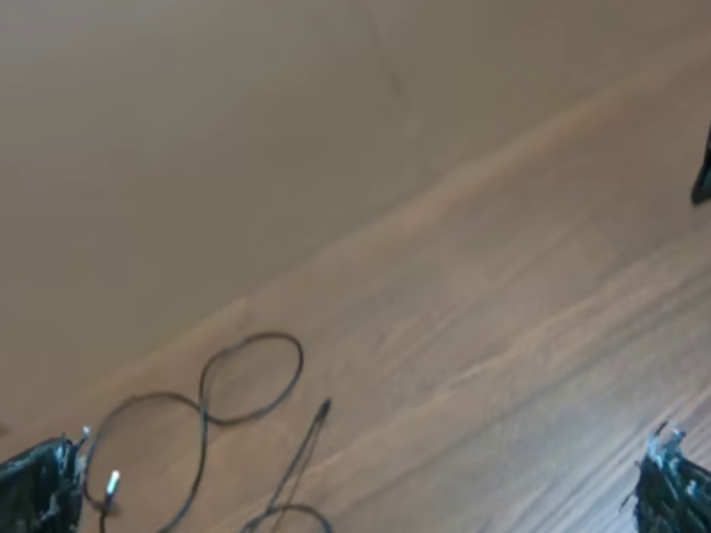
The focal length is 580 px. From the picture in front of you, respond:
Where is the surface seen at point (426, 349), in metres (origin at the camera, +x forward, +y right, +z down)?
(0.727, 0.090, 0.105)

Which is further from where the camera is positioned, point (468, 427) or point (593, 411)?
point (468, 427)

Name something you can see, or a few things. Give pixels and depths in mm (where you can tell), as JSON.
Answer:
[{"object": "tan wall", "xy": [151, 128], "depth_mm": 792}, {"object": "figure-eight cable", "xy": [208, 415]}]

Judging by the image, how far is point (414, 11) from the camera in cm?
83.4

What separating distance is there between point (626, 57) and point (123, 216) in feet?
2.876

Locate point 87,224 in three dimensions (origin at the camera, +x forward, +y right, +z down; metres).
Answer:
(0.825, -0.381, -0.060)

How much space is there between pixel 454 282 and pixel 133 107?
0.492 m

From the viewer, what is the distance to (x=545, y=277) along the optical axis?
0.736 metres

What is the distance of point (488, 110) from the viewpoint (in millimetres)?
955

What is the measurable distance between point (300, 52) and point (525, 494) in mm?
630

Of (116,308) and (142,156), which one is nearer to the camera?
(142,156)

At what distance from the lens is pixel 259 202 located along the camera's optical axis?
0.899 m

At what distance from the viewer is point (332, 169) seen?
911 mm

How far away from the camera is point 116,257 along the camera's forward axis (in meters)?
0.863

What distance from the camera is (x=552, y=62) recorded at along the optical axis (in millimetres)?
951

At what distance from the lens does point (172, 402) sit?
0.839 meters

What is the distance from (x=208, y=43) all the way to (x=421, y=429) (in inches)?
22.05

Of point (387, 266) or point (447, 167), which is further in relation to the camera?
point (447, 167)
